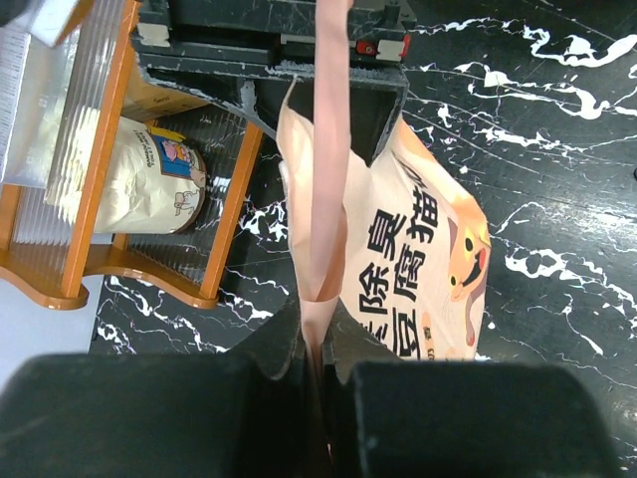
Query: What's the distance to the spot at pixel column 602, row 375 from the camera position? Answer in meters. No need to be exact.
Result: 0.29
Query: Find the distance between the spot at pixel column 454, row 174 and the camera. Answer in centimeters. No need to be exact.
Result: 34
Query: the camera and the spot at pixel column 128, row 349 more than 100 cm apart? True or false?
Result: false
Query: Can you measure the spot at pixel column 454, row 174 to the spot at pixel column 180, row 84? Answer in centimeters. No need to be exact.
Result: 26
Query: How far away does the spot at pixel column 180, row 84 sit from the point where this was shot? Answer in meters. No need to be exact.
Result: 0.14
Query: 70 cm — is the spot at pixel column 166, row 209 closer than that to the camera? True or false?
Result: true
